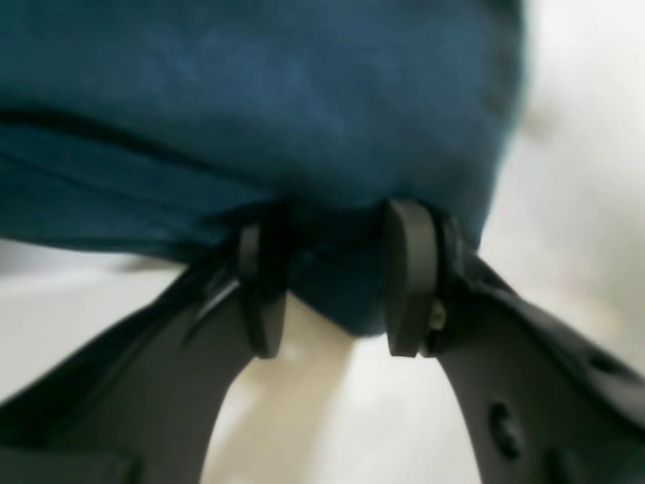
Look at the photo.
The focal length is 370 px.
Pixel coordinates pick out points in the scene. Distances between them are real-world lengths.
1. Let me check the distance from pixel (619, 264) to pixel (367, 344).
0.118 m
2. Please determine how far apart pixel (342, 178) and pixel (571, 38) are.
0.124 m
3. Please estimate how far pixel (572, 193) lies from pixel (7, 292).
0.198 m
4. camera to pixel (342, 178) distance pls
0.106 m
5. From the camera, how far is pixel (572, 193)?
0.145 m
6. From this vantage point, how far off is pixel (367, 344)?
0.126 m
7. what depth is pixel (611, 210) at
0.148 m
